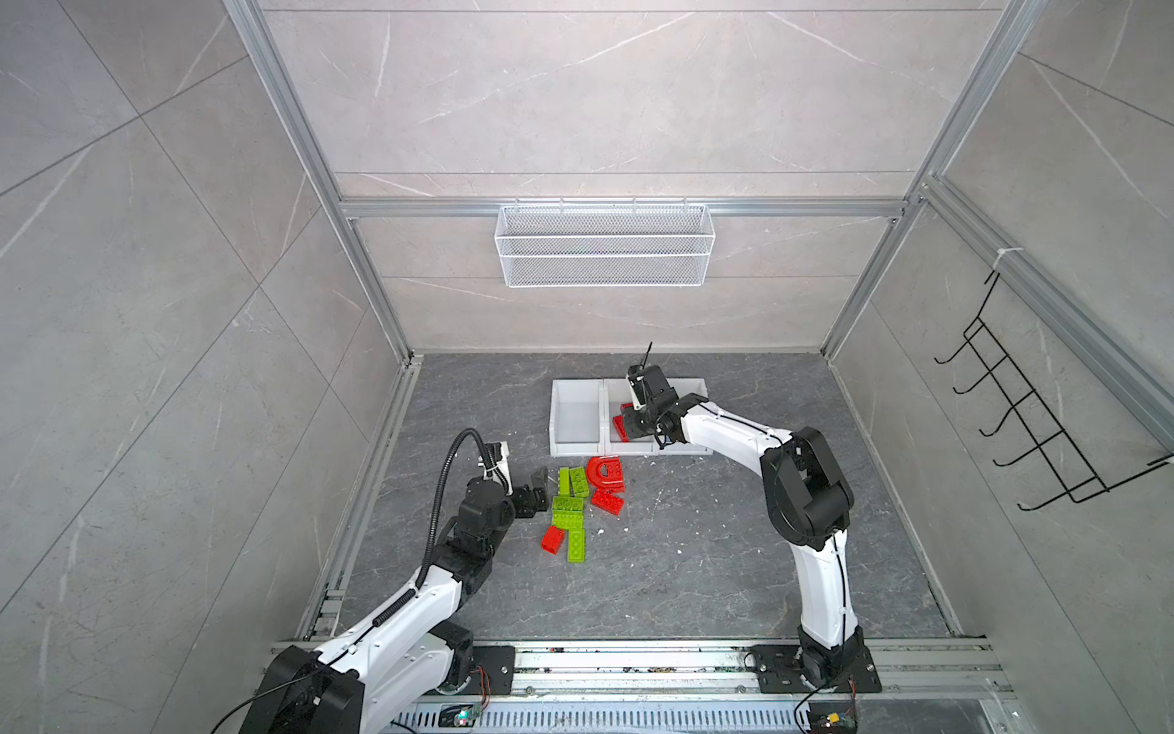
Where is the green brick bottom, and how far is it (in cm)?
(576, 539), 89.2 cm
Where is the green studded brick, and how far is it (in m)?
(563, 520), 0.917 m
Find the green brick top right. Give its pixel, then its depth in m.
(577, 476), 0.972 m
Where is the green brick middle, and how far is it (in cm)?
(561, 503), 93.1 cm
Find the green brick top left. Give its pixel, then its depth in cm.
(564, 474), 96.2 cm
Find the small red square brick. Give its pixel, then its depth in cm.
(551, 541), 88.8 cm
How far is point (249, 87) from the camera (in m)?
0.726
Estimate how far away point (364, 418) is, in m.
1.084
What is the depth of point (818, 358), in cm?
125.2
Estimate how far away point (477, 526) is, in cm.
63.3
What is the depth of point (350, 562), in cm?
88.5
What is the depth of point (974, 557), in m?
0.819
